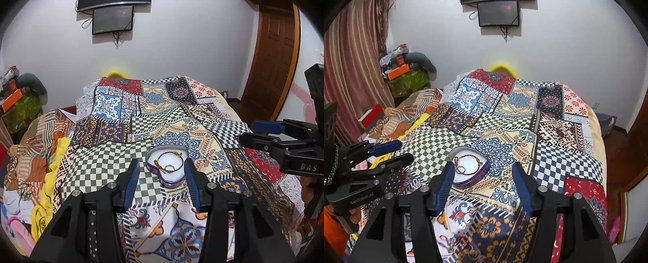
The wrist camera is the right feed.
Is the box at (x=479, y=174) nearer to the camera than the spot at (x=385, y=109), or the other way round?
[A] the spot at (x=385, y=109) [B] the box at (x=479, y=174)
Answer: B
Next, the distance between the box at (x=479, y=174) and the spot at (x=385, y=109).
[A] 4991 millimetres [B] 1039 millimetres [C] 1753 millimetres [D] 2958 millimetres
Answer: B
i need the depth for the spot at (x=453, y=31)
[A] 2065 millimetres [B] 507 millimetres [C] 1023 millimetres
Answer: C
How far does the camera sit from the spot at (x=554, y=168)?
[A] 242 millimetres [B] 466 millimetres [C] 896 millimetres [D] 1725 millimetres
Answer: A
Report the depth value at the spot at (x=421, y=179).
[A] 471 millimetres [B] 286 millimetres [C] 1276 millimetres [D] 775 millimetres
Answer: B
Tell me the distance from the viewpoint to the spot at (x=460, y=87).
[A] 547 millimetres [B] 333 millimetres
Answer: A
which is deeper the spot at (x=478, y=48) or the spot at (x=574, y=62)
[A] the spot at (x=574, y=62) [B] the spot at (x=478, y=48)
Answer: B
